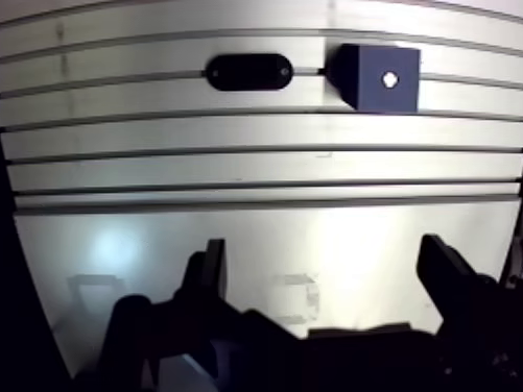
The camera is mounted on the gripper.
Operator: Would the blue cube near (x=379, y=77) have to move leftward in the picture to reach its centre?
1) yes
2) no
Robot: 1
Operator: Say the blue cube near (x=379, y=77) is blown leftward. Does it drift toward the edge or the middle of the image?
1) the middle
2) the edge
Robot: 1
